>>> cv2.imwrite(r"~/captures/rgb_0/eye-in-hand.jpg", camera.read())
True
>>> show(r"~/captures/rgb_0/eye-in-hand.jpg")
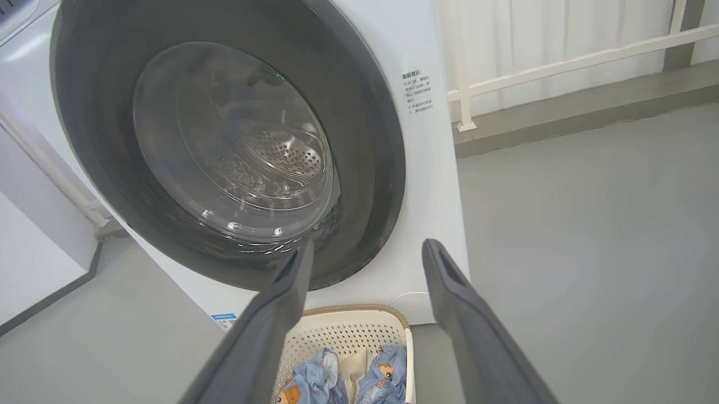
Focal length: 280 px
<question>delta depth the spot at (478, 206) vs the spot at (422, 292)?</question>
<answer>about 35.7 cm</answer>
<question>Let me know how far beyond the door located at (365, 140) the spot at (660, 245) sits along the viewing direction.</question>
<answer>about 25.2 cm</answer>
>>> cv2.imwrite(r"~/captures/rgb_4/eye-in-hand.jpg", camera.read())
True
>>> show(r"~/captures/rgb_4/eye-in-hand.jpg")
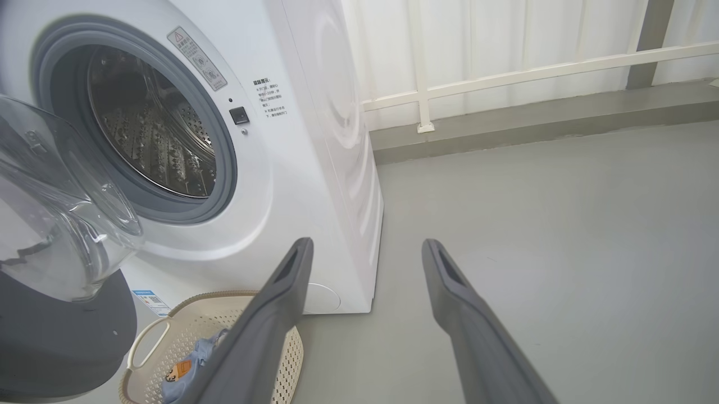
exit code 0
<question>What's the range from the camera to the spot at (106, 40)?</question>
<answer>about 33.8 cm</answer>
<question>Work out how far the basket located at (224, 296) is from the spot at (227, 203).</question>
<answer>about 22.3 cm</answer>
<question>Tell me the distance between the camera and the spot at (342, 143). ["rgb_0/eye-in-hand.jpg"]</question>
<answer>about 33.7 cm</answer>
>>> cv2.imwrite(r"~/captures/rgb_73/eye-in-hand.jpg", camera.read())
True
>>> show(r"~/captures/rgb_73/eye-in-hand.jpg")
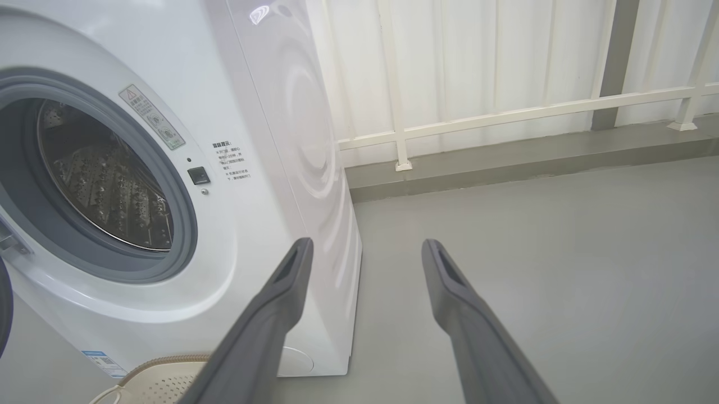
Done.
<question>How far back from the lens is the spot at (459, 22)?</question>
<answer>about 99.9 cm</answer>
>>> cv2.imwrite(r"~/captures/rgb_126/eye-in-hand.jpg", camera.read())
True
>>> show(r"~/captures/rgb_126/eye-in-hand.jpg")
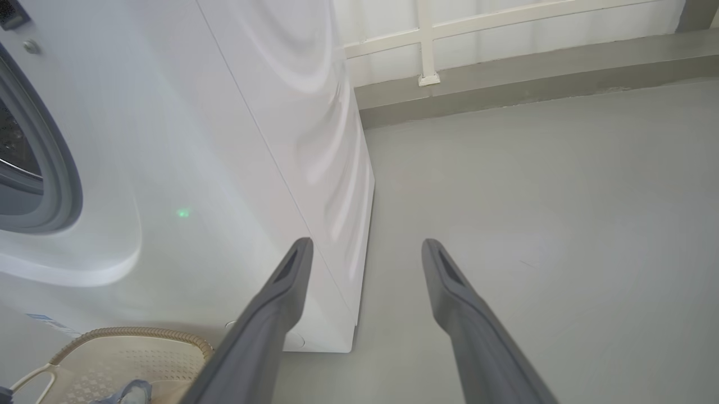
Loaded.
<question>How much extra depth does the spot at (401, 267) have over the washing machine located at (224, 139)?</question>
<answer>about 34.0 cm</answer>
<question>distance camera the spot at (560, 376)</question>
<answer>about 33.8 cm</answer>
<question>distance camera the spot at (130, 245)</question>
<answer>about 28.5 cm</answer>
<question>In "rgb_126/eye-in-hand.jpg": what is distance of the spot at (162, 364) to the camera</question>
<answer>about 41.8 cm</answer>
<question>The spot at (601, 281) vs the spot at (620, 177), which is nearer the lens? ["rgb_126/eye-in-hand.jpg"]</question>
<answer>the spot at (601, 281)</answer>
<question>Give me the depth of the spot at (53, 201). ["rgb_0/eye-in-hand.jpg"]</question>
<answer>about 146.0 cm</answer>
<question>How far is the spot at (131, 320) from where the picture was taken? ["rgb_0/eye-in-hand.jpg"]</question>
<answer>about 98.3 cm</answer>
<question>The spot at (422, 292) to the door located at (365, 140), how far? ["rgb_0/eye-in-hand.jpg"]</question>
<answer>about 32.0 cm</answer>
